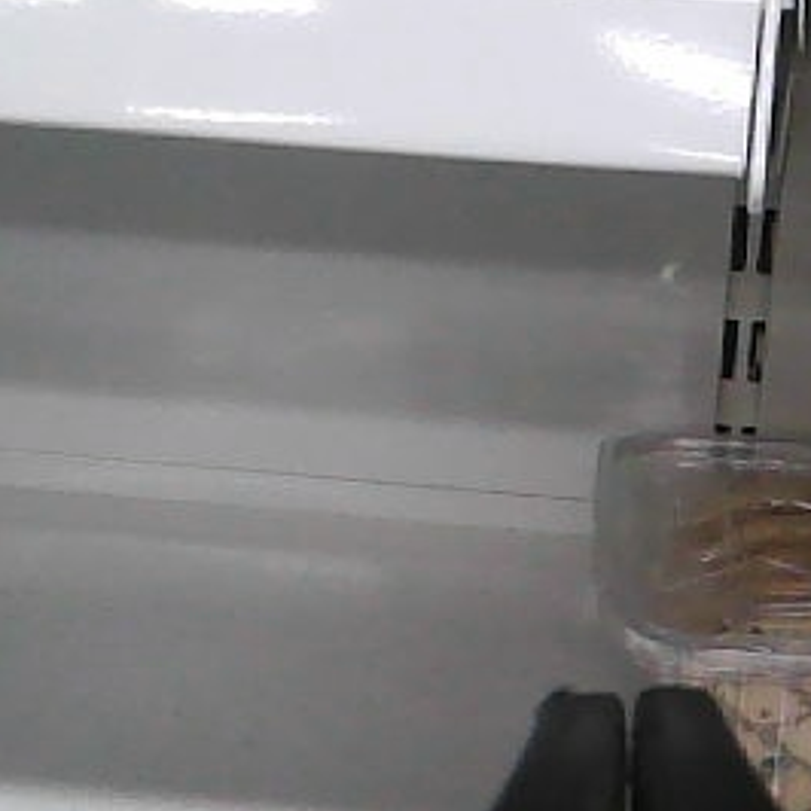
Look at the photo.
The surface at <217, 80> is 11 inches above the shelf.
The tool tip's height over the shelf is 10 inches.
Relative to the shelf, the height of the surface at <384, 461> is 1 inch.
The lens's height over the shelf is 13 inches.
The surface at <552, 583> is 0 inches above the shelf.
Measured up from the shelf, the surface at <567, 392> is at 3 inches.
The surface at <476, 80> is 11 inches above the shelf.
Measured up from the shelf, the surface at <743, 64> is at 11 inches.
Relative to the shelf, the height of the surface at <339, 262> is 5 inches.
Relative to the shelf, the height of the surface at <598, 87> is 11 inches.
